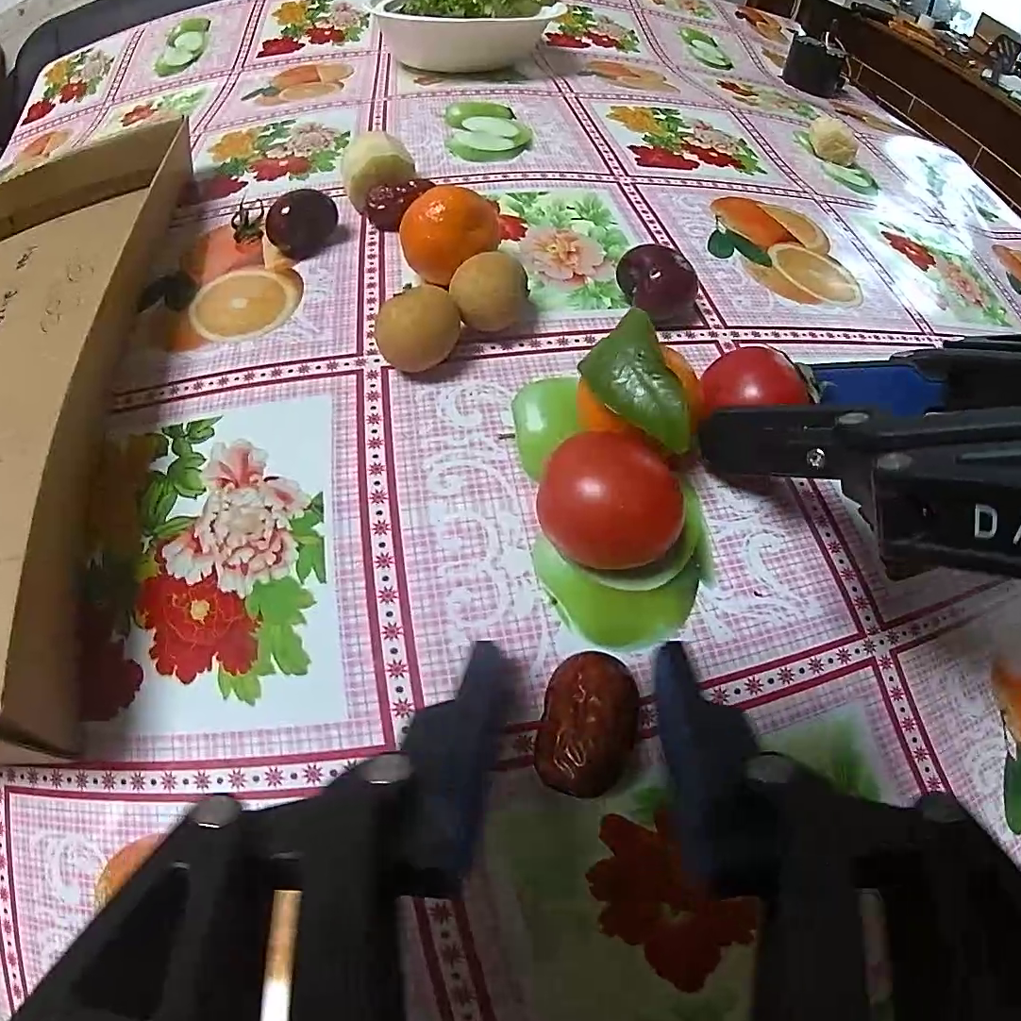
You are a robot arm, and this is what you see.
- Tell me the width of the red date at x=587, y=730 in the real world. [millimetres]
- The real-world width of the red date at x=587, y=730 is close to 19 millimetres.
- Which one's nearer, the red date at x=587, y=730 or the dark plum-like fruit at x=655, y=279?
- Comparing how far the red date at x=587, y=730 and the dark plum-like fruit at x=655, y=279 are from the camera, the nearer is the red date.
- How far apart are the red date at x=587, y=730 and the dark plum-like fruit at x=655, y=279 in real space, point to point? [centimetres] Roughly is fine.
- The distance separating the red date at x=587, y=730 and the dark plum-like fruit at x=655, y=279 is roughly 15 centimetres.
